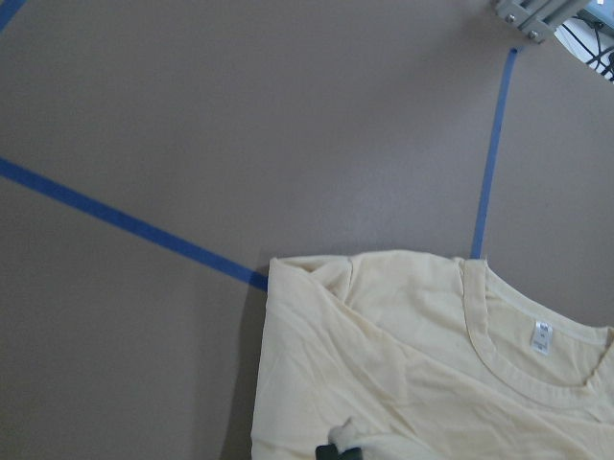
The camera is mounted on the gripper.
**The point at (172, 83) and the point at (354, 205): distance?
a: 120 cm
b: 32 cm
c: 62 cm
d: 17 cm**
d: 17 cm

**Figure out whether the point at (342, 245) or the point at (50, 212) is nearer the camera.
a: the point at (342, 245)
b: the point at (50, 212)**
b: the point at (50, 212)

**The point at (543, 91) from the point at (499, 446), distance?
a: 52 cm
b: 37 cm
c: 26 cm
d: 18 cm**
b: 37 cm

**Report the depth difference of the point at (354, 205) with respect to the point at (275, 365).
a: 16 cm
b: 7 cm
c: 11 cm
d: 25 cm**
b: 7 cm

